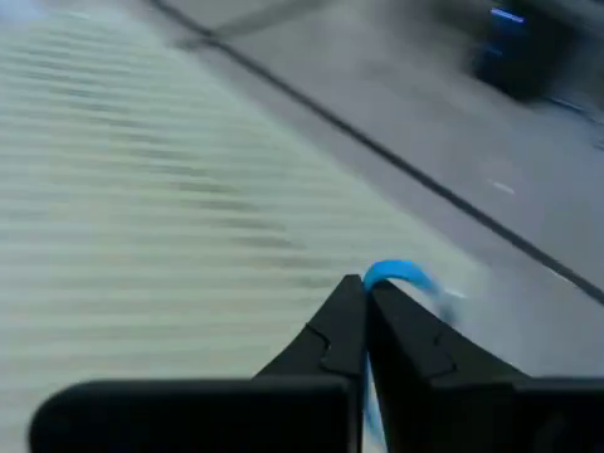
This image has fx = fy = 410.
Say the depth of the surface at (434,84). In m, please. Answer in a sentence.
The distance from the camera to the surface at (434,84) comes out to 2.21 metres.

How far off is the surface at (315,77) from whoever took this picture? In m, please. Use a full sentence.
The surface at (315,77) lies at roughly 2.02 metres from the camera.

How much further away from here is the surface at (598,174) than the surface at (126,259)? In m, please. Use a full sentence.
The surface at (598,174) is more remote from the camera than the surface at (126,259) by 1.66 metres.

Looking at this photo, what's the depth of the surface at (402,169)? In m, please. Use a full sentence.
In camera coordinates, the surface at (402,169) has a depth of 1.72 metres.

